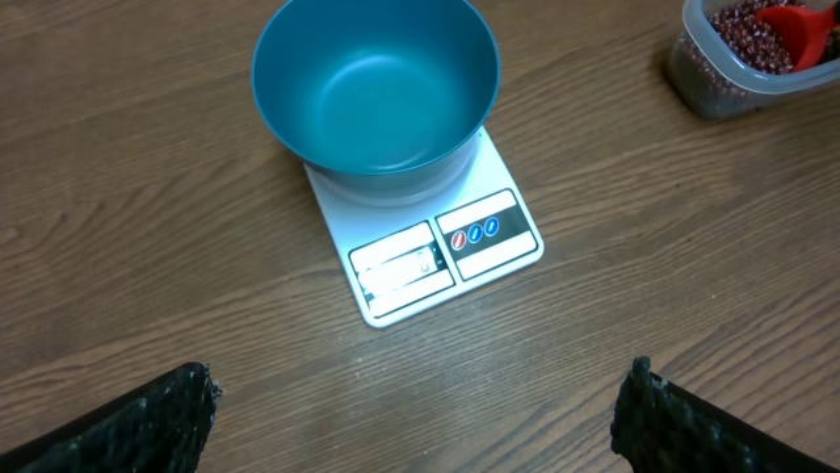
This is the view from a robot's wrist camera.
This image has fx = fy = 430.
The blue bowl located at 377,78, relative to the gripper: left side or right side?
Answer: left
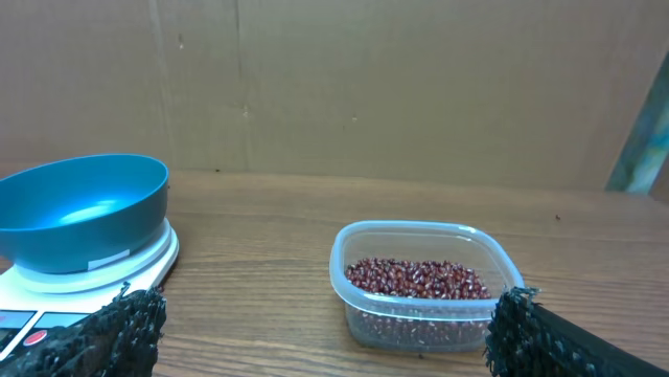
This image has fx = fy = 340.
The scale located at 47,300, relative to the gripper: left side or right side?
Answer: left
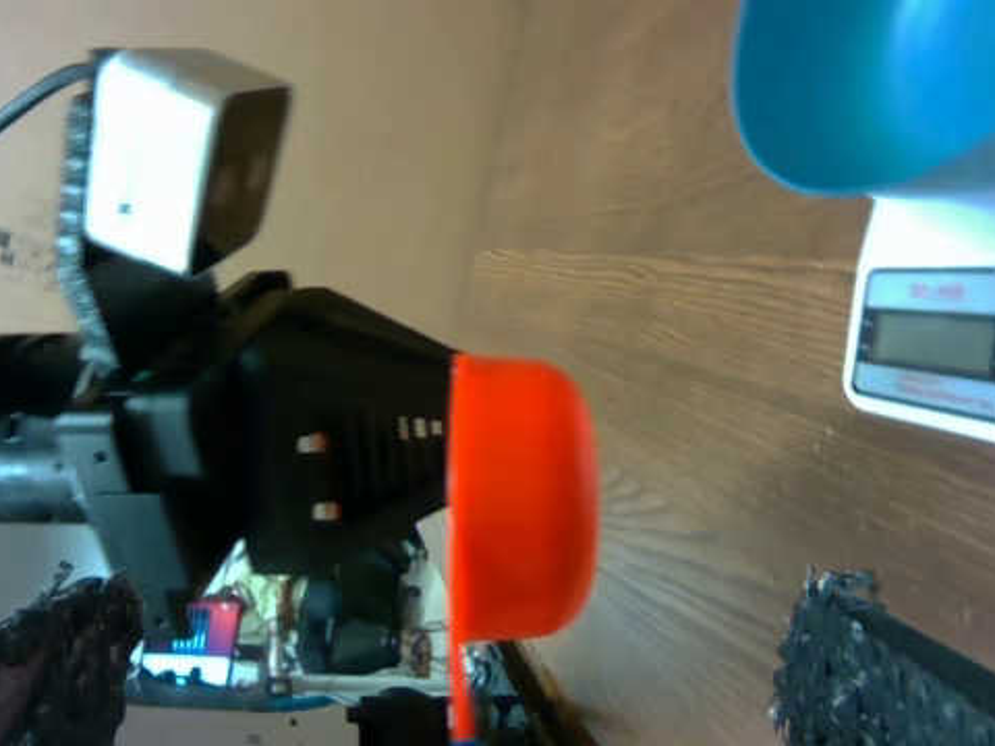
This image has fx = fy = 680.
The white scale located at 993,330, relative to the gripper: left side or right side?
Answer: right
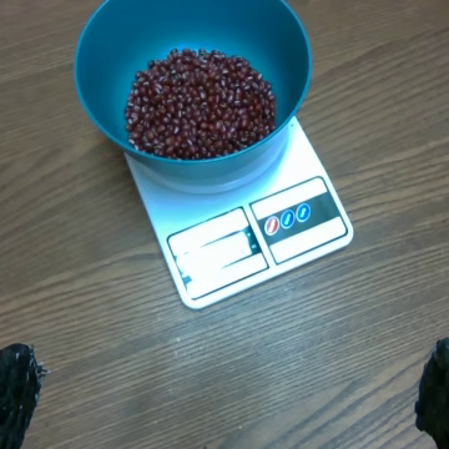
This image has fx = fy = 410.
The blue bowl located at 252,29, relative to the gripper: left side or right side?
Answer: right
